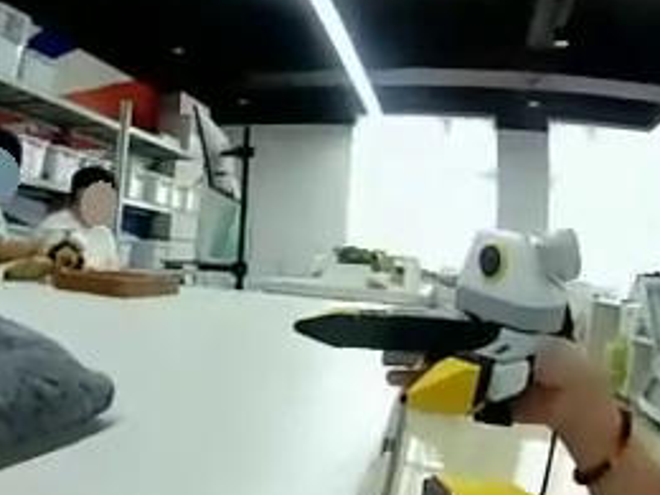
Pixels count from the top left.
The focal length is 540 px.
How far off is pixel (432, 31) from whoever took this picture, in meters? About 4.354 m
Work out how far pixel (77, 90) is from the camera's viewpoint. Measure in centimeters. About 391.6 cm
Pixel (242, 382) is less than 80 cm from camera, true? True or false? True
